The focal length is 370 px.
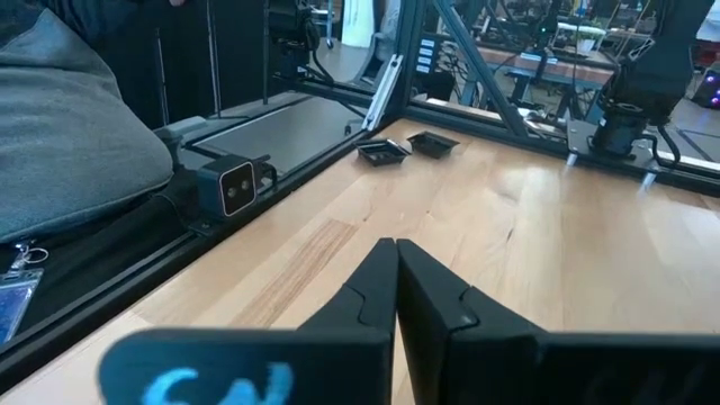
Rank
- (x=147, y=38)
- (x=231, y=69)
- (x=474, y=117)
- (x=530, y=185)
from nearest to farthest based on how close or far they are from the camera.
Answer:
(x=530, y=185) → (x=474, y=117) → (x=147, y=38) → (x=231, y=69)

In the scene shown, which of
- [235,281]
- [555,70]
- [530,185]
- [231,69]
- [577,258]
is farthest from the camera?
[231,69]

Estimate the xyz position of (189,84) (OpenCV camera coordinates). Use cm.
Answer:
(-112.2, -78.4, 242.4)

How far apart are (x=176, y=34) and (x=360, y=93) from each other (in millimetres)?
2039

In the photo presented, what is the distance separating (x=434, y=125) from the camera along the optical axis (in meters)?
0.650

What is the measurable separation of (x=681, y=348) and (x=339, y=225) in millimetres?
329

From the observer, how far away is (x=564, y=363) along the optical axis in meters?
0.034

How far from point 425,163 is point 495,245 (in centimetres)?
18.3

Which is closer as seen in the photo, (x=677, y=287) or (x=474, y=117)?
(x=677, y=287)

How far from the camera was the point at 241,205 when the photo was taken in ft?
1.106

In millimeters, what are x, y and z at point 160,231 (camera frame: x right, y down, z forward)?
(-270, 40, 496)

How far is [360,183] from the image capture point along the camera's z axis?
440 millimetres

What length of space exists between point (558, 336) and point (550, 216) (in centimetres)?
43.4

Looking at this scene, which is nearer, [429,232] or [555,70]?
[429,232]

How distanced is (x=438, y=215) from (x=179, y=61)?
7.952ft

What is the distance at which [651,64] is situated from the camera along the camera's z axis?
1.590 feet

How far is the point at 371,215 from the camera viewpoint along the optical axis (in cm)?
38.0

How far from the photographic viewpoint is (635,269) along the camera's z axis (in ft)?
1.150

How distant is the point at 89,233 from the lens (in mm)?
490

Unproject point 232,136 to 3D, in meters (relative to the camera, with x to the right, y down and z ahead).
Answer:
(-0.805, -0.422, 2.342)

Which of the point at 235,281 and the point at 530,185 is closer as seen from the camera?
the point at 235,281

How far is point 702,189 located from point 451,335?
0.666 meters

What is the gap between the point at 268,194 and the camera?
0.376 meters
